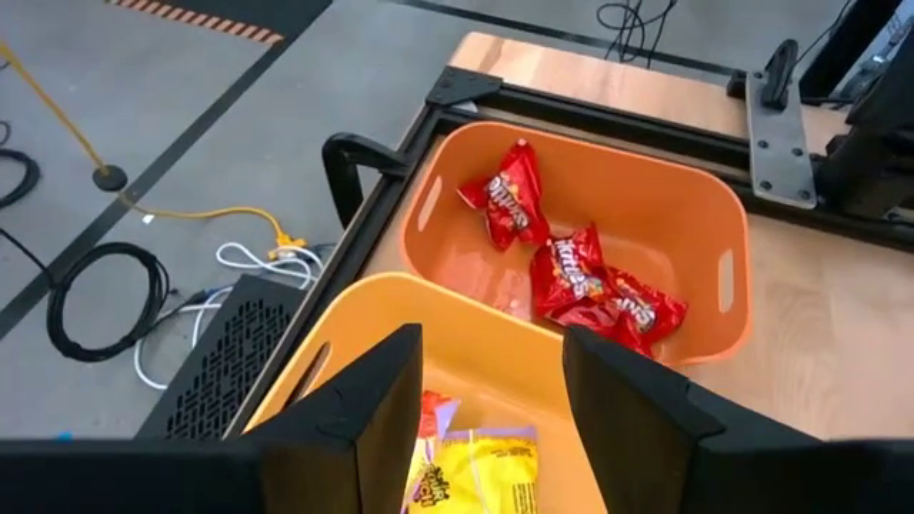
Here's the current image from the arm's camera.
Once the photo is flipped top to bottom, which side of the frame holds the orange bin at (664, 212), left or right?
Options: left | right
right

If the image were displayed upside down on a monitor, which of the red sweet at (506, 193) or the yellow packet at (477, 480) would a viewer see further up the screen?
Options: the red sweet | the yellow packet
the yellow packet

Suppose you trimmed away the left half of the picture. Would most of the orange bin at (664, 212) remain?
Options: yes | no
yes

